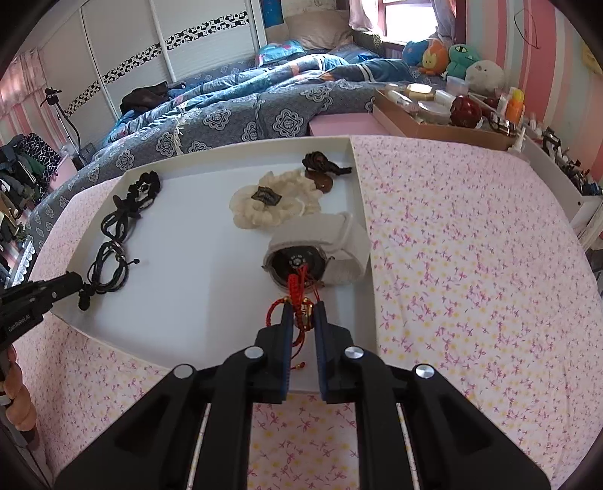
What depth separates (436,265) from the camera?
0.165 meters

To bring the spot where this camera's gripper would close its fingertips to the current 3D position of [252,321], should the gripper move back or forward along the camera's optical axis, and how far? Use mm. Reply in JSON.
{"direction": "forward", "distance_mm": 26}

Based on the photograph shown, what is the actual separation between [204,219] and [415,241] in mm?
202

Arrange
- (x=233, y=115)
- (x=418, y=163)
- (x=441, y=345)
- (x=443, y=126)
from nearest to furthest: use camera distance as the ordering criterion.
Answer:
(x=441, y=345) < (x=418, y=163) < (x=443, y=126) < (x=233, y=115)

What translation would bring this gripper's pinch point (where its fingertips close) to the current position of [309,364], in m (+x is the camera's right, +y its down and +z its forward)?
(0.004, 0.038, 0.006)

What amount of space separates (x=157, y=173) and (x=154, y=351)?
0.241 m

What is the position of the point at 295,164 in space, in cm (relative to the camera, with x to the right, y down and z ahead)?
(-0.8, -9.6, 25.5)

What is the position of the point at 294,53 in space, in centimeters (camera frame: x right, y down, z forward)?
(-7.0, -166.4, 146.4)

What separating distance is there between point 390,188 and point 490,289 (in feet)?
0.462

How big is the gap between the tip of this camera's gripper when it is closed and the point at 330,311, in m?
0.032

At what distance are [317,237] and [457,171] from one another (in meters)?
0.232

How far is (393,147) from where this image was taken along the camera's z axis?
265mm

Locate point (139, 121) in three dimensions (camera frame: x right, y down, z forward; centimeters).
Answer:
(-112.6, -87.3, 112.5)

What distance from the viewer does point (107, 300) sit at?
0.174 metres

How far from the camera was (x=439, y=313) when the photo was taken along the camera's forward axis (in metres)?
0.144

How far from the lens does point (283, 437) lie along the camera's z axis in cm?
10.8

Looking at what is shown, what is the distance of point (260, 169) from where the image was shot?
0.259 meters

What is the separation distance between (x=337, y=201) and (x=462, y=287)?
0.136 metres

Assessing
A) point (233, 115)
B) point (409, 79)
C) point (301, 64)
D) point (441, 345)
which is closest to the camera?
point (441, 345)

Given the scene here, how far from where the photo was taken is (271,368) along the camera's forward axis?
0.232 ft

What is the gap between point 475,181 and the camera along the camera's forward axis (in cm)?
21.9

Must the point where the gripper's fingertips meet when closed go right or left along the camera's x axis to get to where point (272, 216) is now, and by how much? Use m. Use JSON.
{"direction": "left", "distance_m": 0.024}

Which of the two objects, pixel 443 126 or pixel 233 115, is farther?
pixel 233 115

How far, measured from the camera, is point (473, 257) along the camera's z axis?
0.163m

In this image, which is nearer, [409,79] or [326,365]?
[326,365]

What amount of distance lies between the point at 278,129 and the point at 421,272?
52.5cm

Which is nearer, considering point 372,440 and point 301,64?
point 372,440
